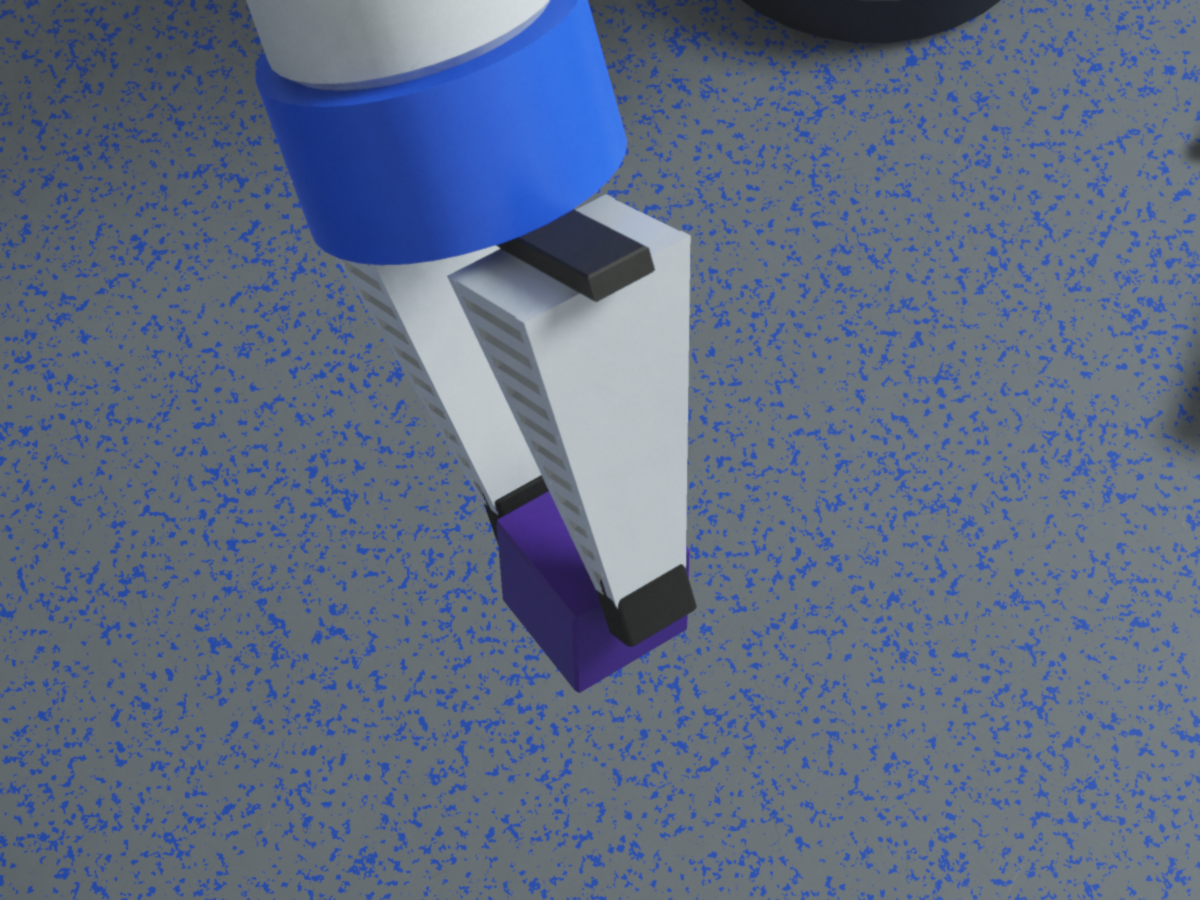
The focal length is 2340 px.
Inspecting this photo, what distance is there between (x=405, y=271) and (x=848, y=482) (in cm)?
28.7

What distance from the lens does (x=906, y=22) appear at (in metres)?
0.822

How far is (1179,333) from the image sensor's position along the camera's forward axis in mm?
792

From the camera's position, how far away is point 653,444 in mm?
490

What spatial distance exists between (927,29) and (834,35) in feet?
0.108

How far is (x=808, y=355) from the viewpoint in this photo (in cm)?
79.2

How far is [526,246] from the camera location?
46.3 centimetres

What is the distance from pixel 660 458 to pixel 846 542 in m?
0.282

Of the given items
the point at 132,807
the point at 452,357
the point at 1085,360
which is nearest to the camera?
the point at 452,357

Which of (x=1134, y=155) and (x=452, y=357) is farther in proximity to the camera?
(x=1134, y=155)

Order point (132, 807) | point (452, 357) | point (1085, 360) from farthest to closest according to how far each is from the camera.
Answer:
point (1085, 360) → point (132, 807) → point (452, 357)

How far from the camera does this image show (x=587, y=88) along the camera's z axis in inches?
18.43

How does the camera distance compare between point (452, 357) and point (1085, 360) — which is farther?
point (1085, 360)

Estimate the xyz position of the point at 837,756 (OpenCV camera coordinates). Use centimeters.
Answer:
(7.5, 9.7, 73.9)

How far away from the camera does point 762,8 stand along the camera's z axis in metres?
0.835

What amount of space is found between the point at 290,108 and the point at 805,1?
0.392 metres

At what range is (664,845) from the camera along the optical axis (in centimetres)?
72.9

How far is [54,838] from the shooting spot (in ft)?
2.407

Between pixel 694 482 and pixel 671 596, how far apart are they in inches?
10.08

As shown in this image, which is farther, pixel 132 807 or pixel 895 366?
pixel 895 366

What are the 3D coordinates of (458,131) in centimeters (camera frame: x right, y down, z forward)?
(-2.7, -6.2, 45.2)

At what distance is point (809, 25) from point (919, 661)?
234 mm

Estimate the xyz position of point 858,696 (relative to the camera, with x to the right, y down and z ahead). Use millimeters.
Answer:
(83, 79, 746)
